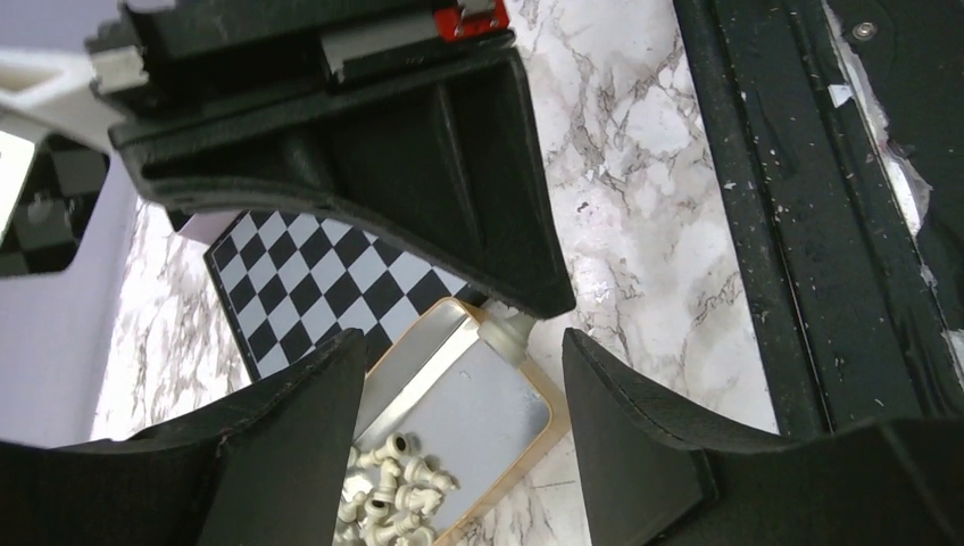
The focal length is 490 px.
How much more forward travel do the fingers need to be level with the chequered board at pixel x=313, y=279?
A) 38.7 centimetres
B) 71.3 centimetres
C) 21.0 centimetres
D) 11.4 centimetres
C)
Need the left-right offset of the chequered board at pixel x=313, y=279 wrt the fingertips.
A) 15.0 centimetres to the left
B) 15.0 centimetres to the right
A)
